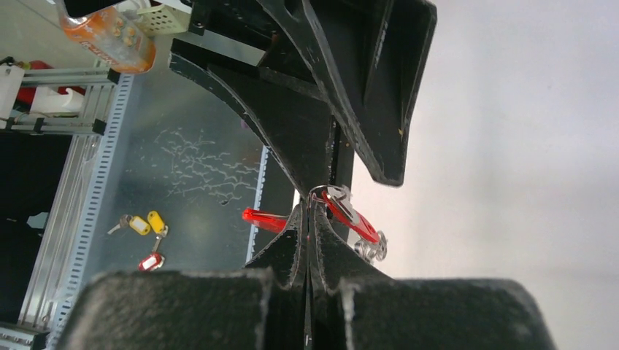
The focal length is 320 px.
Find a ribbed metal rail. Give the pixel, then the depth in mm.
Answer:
(87, 181), 647 mm

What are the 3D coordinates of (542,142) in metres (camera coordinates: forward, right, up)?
(0.469, 0.347, 0.049)

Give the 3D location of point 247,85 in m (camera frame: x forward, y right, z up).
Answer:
(0.180, -0.037, 0.051)

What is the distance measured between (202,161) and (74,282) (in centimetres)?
34.1

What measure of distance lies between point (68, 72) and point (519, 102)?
0.929m

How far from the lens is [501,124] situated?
0.489 meters

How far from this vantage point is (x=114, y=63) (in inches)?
25.04

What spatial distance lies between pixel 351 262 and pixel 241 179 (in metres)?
0.503

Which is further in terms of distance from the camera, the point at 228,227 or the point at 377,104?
the point at 228,227

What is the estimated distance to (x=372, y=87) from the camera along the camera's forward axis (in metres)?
0.129

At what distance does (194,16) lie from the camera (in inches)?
6.39

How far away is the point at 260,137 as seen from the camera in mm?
185

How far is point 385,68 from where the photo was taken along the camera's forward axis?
135 mm

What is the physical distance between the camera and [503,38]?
520mm

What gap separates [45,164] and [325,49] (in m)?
0.891

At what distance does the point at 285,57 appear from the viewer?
180 millimetres

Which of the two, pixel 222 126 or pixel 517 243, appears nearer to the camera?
pixel 517 243

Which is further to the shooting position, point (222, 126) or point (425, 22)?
point (222, 126)
